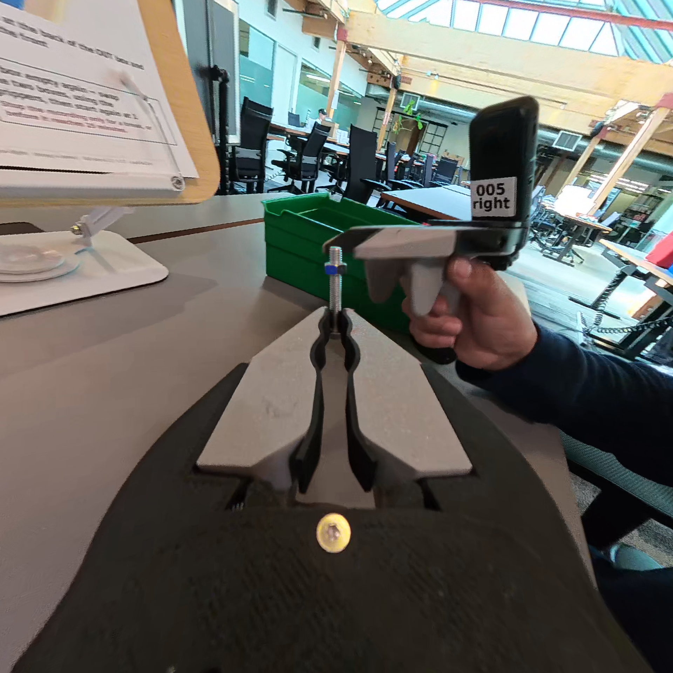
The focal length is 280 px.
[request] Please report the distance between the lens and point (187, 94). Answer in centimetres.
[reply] 29.9cm
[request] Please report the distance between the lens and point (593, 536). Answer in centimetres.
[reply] 42.8cm
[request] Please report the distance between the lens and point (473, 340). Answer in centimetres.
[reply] 25.9cm
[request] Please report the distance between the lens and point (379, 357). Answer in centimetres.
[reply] 9.8cm
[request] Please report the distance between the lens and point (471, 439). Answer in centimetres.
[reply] 7.1cm
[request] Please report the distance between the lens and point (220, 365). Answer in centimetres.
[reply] 25.9cm
